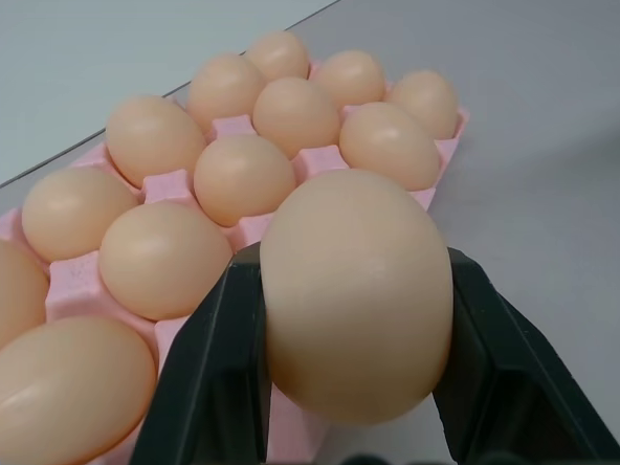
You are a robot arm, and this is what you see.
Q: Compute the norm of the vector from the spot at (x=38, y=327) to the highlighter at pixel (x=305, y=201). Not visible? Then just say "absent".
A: absent
